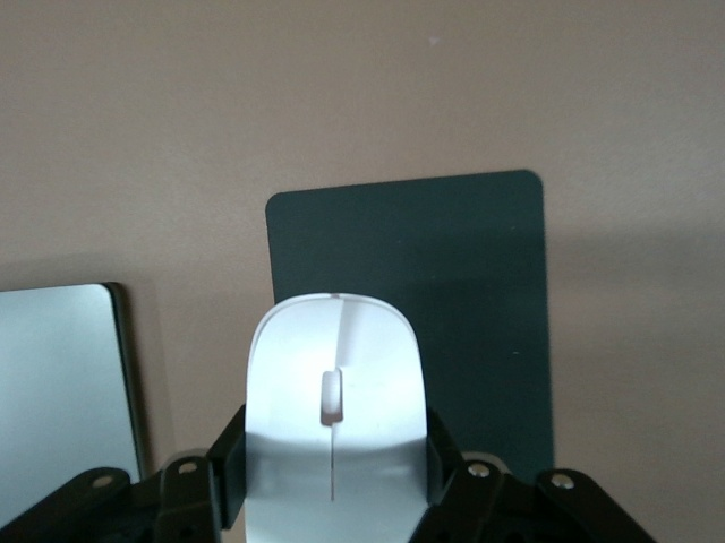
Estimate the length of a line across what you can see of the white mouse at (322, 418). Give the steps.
Actual span ≈ 5.2 cm
Endpoints: (246, 418), (425, 418)
Span in the image = 425 - 246 = 179 px
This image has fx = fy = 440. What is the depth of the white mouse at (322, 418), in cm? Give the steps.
Depth = focal length · actual span / span in the image = 440 · 5.2 / 179 = 12.8 cm
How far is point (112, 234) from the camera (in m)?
0.280
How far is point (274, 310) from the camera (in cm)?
13.4
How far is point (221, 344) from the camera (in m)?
0.279
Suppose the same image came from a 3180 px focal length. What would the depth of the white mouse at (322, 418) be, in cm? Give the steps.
Depth = focal length · actual span / span in the image = 3180 · 5.2 / 179 = 92.4 cm
